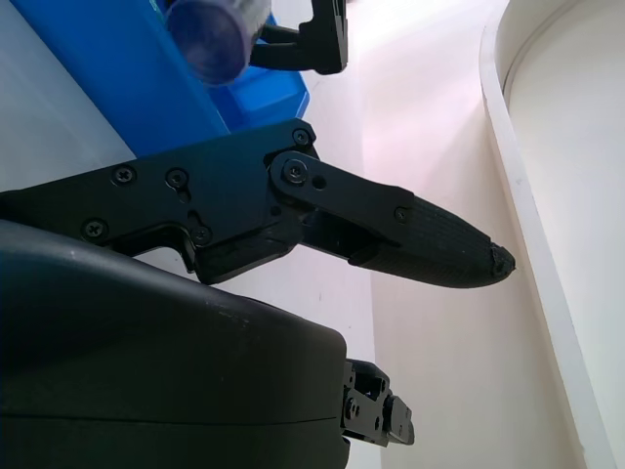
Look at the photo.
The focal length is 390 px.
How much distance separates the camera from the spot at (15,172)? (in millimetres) The spot at (15,172) is at a depth of 179 mm.
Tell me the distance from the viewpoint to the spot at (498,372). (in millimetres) From the viewpoint of this photo, the spot at (498,372) is 552 mm away.
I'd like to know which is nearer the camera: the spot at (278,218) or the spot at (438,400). Weighing the spot at (278,218) against the spot at (438,400) for camera distance, the nearer is the spot at (278,218).
